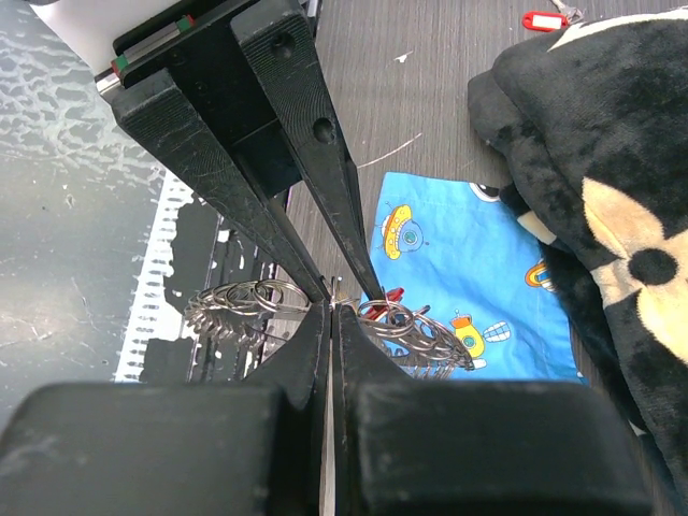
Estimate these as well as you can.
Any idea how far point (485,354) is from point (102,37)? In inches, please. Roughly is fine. 13 in
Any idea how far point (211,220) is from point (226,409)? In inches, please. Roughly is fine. 16 in
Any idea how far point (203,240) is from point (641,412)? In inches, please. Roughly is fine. 15 in
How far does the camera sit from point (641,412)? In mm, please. 280 mm
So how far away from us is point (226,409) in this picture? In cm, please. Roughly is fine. 4 cm
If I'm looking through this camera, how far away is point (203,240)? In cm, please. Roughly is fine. 41 cm
